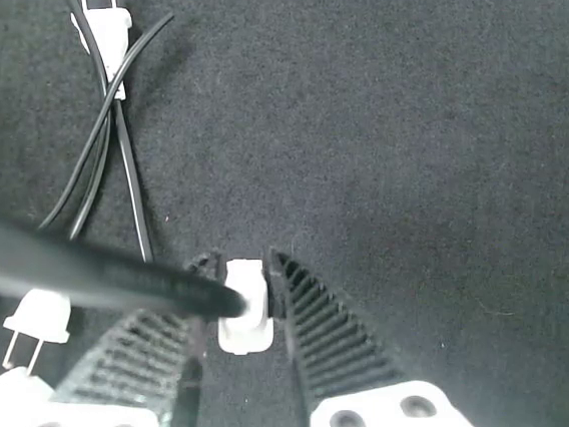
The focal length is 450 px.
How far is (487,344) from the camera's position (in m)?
0.196

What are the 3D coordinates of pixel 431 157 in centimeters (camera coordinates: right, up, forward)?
(6.5, 2.5, 20.4)

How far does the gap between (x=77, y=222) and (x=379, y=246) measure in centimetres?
13.1

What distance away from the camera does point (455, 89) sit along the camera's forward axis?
0.207m

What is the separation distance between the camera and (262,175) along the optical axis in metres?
0.201

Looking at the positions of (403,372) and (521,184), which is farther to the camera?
(521,184)

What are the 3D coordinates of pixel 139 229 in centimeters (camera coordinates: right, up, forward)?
(-6.1, -0.7, 19.2)

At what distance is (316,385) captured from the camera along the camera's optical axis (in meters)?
0.086

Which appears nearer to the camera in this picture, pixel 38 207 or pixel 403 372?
pixel 403 372

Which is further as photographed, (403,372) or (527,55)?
(527,55)

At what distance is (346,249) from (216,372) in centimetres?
7.5

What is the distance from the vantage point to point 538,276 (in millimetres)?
199

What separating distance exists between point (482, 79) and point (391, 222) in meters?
0.078

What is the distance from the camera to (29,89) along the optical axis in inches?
7.89

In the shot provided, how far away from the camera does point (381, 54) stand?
0.208 m

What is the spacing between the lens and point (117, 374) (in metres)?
0.090

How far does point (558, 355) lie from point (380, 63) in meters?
0.147
